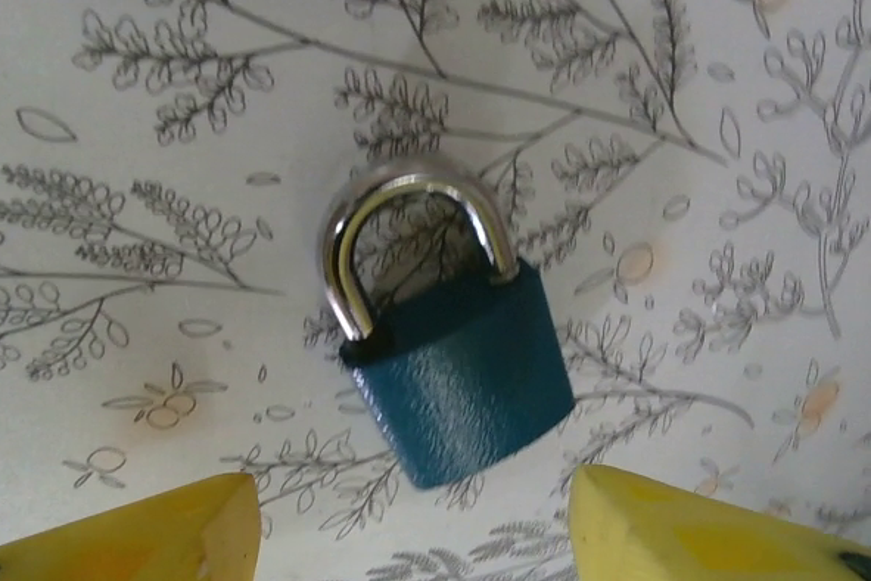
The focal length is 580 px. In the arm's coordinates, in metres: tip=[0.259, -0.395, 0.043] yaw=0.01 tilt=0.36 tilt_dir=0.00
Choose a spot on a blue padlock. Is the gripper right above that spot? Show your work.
Blue padlock: pixel (466, 376)
Spot straight below the gripper: (391, 449)
Error right in the picture ≈ 0.012 m
Error up in the picture ≈ 0.015 m
Picture right, in the arm's axes = (cos(yaw), sin(yaw)) = (cos(0.01), sin(0.01)) = (1.000, 0.010)
Picture up, in the arm's axes = (-sin(yaw), cos(yaw)) = (-0.010, 1.000)
Move = error right × picture right + error up × picture up = 0.012 × (1.000, 0.010) + 0.015 × (-0.010, 1.000) = (0.012, 0.015) m
Goal = tip + move = (0.259, -0.395) + (0.012, 0.015) = (0.271, -0.380) m
Length of the move = √(0.012² + 0.015²) = 0.019 m
Lined up (within 0.02 m)? 0.019 < 0.02, so yes
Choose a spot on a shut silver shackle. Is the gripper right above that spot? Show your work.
Shut silver shackle: pixel (407, 220)
Spot straight below the gripper: (391, 449)
Error right in the picture ≈ 0.008 m
Error up in the picture ≈ 0.038 m
Picture right, in the arm's axes = (cos(yaw), sin(yaw)) = (cos(0.01), sin(0.01)) = (1.000, 0.010)
Picture up, in the arm's axes = (-sin(yaw), cos(yaw)) = (-0.010, 1.000)
Move = error right × picture right + error up × picture up = 0.008 × (1.000, 0.010) + 0.038 × (-0.010, 1.000) = (0.008, 0.038) m
Goal = tip + move = (0.259, -0.395) + (0.008, 0.038) = (0.267, -0.357) m
Length of the move = √(0.008² + 0.038²) = 0.039 m
Lined up (within 0.02 m)? 0.039 ≥ 0.02, so no
